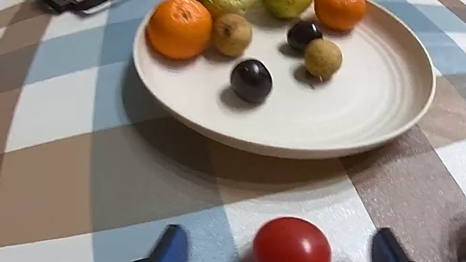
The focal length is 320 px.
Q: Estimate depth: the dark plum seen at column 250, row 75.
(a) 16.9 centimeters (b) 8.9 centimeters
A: (a)
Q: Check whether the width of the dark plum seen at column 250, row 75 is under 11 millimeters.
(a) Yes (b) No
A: (b)
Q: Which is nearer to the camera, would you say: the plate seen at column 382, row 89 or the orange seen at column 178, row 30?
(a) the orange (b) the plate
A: (a)
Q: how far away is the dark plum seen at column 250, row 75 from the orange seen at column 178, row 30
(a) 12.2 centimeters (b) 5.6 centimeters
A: (b)
